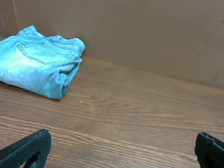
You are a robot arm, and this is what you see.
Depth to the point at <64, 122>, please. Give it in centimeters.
31.8
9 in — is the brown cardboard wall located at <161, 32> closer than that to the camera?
No
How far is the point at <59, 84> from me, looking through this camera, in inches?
13.6
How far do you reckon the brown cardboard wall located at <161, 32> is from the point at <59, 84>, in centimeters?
38.8
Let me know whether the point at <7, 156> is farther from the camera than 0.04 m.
Yes
